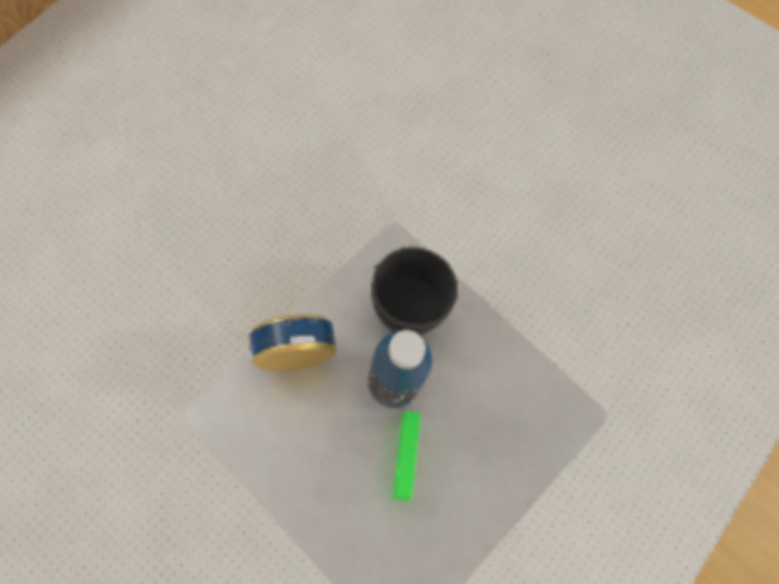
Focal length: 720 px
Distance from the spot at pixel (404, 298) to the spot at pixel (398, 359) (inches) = 6
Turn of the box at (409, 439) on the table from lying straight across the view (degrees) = 83
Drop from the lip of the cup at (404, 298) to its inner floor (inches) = 2
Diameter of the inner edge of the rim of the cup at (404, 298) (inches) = 3
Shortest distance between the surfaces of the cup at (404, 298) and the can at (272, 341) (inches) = 2
